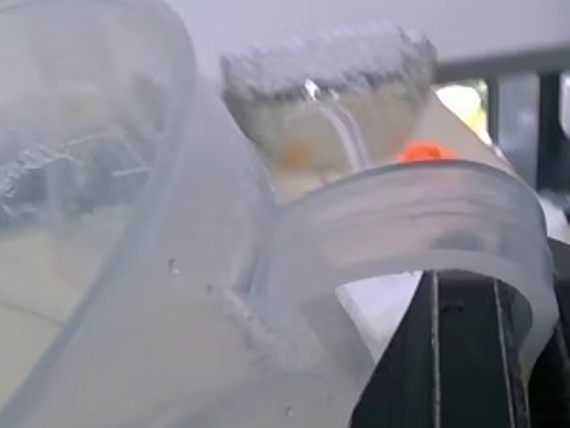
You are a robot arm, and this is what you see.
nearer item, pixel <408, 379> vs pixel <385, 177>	Pixel <408, 379>
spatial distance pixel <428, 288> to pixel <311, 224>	2.6 centimetres
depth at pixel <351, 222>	9.5 centimetres
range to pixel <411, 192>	9.4 centimetres
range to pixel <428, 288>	7.6 centimetres
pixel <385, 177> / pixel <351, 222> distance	0.8 centimetres
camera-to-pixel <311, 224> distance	9.8 centimetres
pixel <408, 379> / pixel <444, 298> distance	1.1 centimetres
